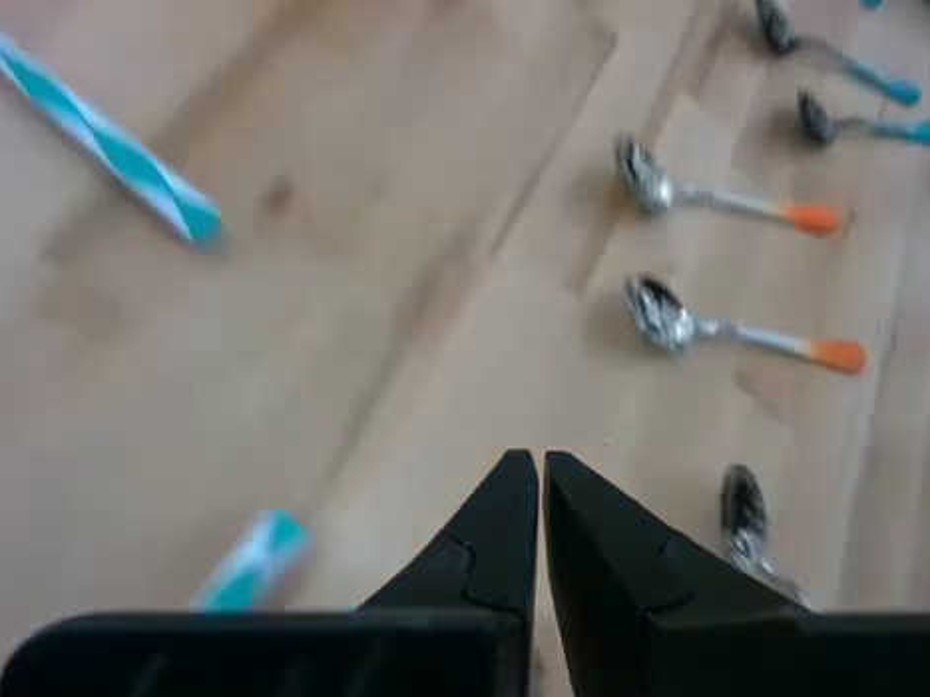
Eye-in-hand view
### How much left-right adjustment before the fingers are lined up with the light-blue patterned handle near [186, 208]? Measure in metres. Count left as positive.
0.111

### How much left-right adjustment before the fingers are lined up with the spoon near [783, 40]? Measure in metres. Positive means left.
-0.174

### The light-blue patterned handle near [186, 208] — how far ahead of the fingertips along the approach axis? Measure in metres.
0.126

